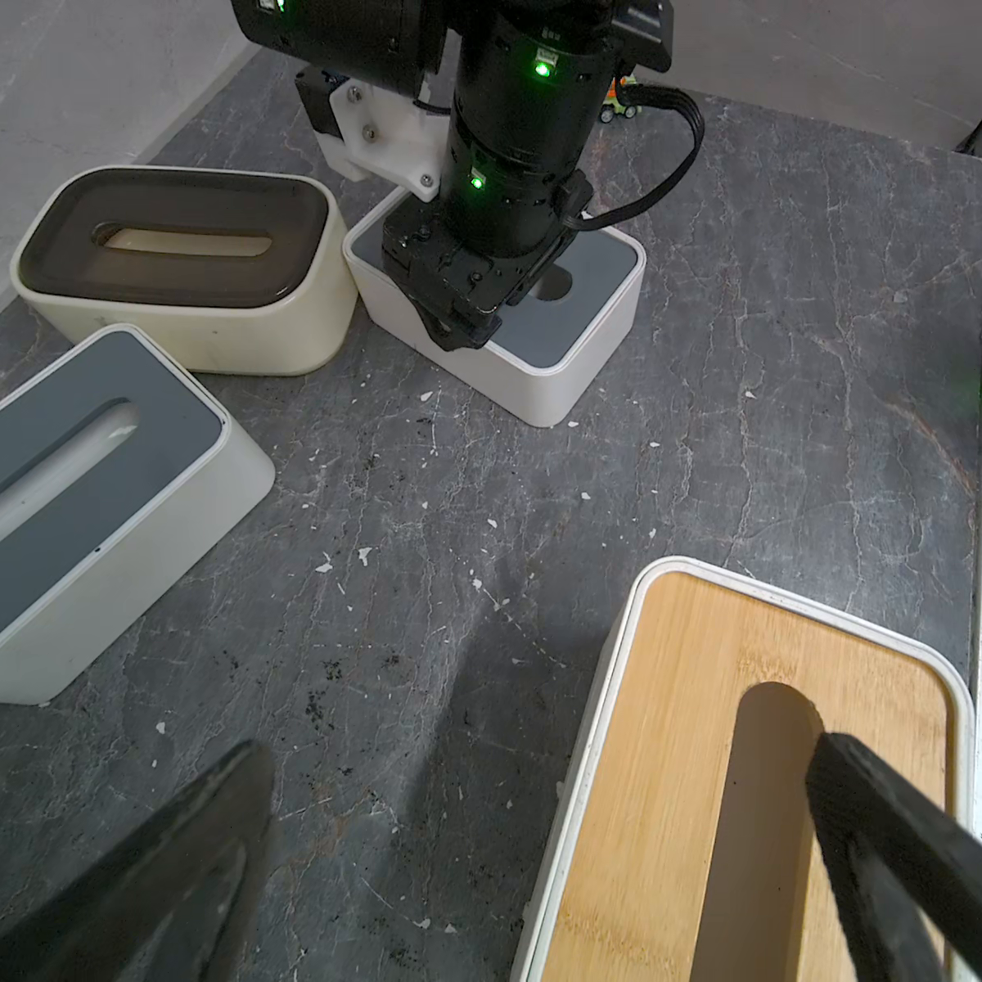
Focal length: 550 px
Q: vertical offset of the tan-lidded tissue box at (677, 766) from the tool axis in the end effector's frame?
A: Down: 79 millimeters.
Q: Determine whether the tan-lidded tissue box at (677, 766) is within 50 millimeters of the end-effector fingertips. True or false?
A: False.
